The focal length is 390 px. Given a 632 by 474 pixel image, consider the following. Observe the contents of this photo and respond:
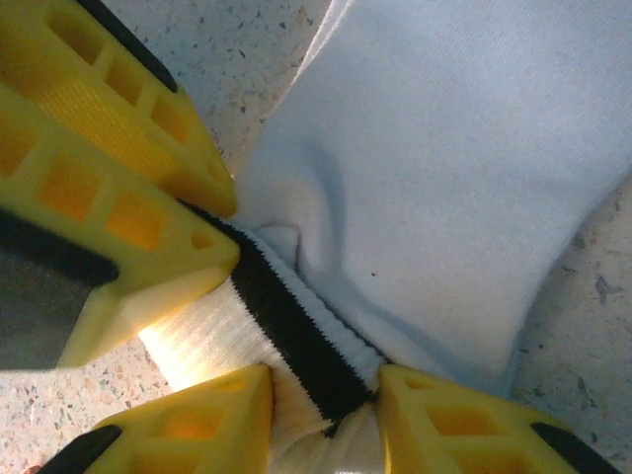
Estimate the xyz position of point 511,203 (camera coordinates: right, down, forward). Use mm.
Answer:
(44, -8, 88)

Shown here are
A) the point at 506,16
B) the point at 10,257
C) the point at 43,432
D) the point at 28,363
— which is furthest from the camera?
the point at 43,432

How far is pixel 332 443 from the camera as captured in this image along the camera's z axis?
89 millimetres

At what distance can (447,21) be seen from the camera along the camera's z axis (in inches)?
3.75

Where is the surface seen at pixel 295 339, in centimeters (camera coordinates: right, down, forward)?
(-0.5, 2.2, 8.8)

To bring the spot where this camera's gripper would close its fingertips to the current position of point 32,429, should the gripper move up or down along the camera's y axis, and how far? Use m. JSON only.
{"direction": "down", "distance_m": 0.035}

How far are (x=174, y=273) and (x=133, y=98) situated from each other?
4.2cm

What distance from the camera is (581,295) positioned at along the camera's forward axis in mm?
87

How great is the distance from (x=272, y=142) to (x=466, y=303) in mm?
66

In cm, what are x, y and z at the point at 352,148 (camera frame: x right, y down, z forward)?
(0.9, -2.4, 10.2)

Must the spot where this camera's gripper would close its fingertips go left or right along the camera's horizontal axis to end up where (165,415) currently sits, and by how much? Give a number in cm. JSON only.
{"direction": "left", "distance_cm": 2.8}

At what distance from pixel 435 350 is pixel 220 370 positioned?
5.1 centimetres

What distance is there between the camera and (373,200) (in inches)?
3.89

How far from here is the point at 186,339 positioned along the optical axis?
9.6 cm

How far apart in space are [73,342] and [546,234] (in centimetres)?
9.7

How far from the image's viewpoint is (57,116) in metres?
0.074

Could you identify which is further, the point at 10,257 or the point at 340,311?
the point at 340,311

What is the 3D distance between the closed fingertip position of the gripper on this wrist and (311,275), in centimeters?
2.7

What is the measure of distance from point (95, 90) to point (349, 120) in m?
0.060

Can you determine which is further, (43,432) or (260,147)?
(43,432)

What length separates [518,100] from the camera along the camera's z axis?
3.53 inches

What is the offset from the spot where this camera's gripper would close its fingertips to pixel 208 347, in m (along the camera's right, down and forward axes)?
(-0.028, -0.009, 0.001)

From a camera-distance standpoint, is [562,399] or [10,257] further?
[562,399]

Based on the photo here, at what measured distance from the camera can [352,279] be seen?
0.317ft

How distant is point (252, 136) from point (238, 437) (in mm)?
85

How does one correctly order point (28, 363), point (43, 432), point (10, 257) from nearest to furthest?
1. point (10, 257)
2. point (28, 363)
3. point (43, 432)

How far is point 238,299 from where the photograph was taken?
3.64 inches
